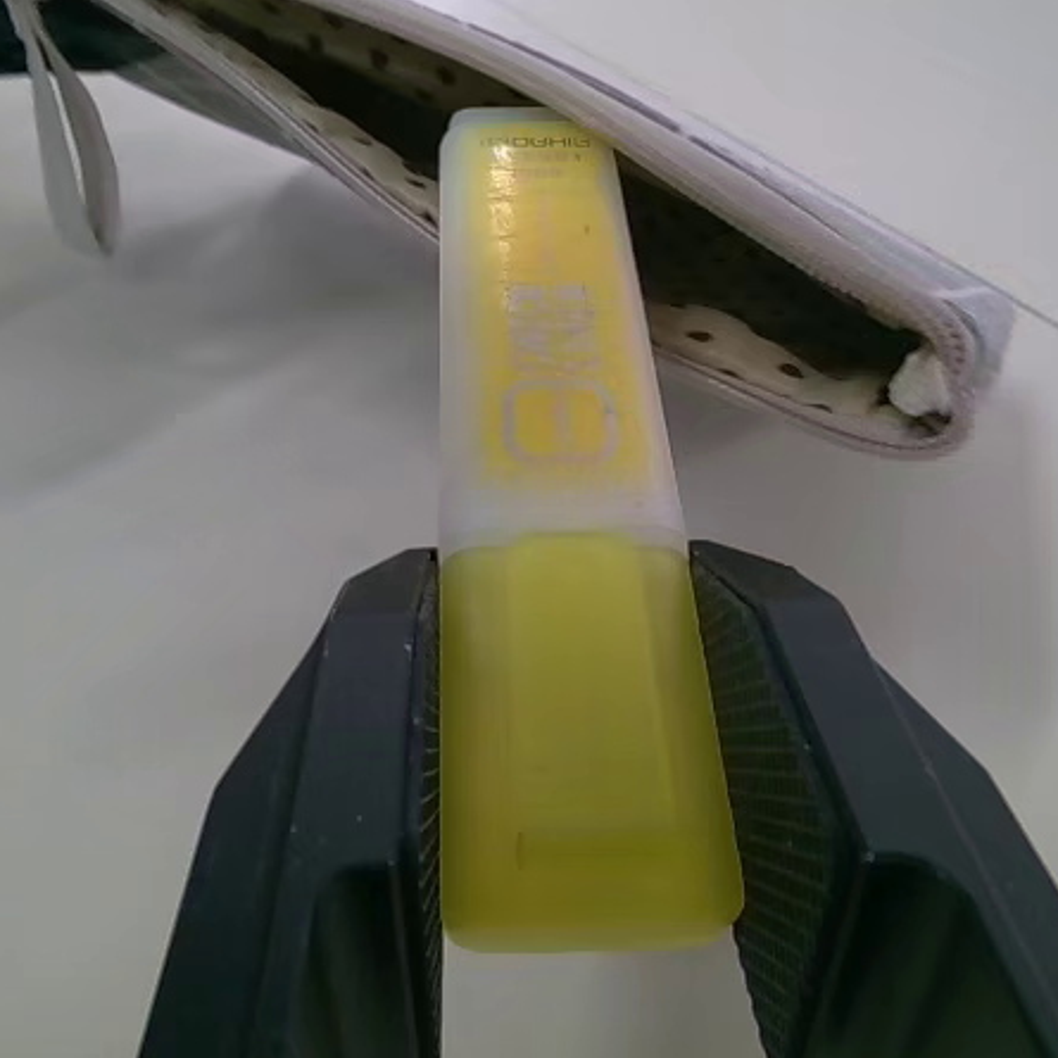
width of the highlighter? 0.9in
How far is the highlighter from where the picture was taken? 3.5in
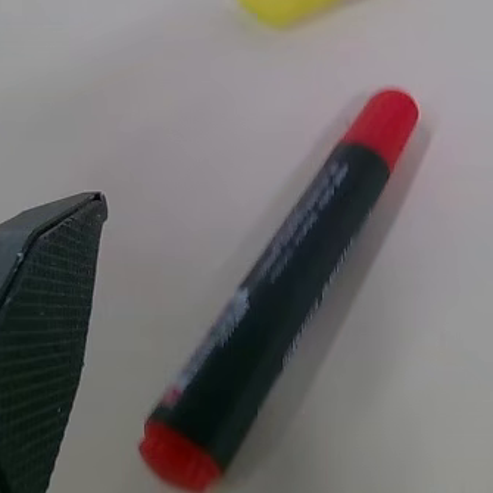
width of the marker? 0.7in
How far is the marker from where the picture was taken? 5.1in
